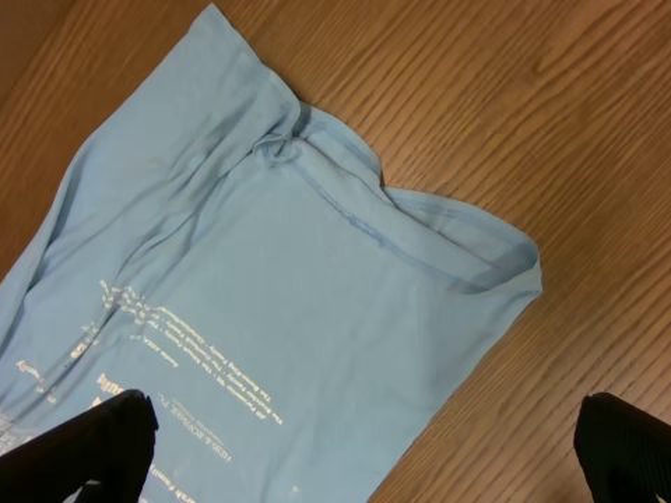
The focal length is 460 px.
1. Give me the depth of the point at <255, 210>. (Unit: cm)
41.0 centimetres or so.
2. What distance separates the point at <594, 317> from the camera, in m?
It's about 0.342 metres away.
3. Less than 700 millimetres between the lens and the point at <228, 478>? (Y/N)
Y
